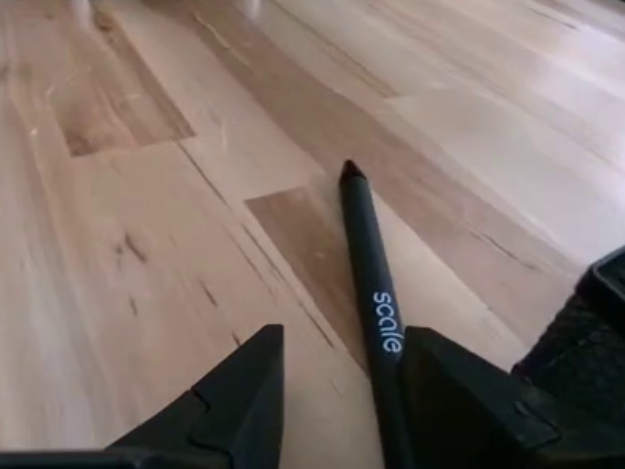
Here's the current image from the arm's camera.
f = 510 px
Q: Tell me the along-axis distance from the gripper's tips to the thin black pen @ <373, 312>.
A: About 19 mm.
